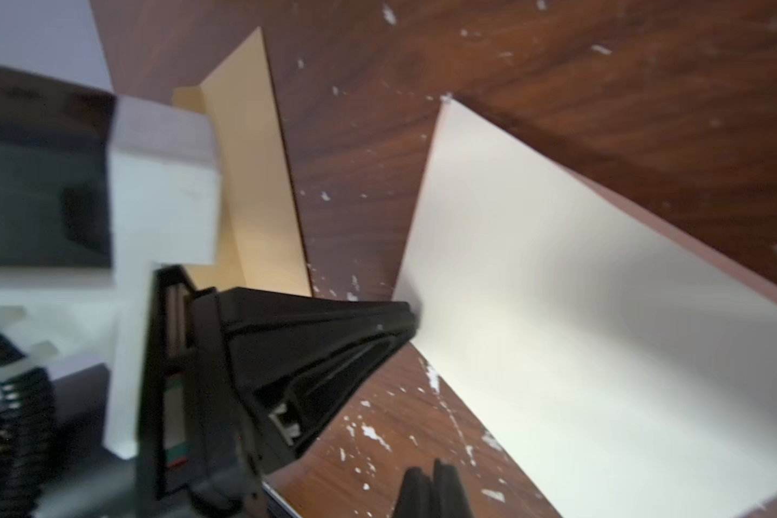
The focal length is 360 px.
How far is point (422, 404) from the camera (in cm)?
19.8
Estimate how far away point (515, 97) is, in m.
0.14
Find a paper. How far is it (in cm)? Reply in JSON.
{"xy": [659, 394], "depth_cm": 11.7}
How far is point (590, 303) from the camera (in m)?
0.13
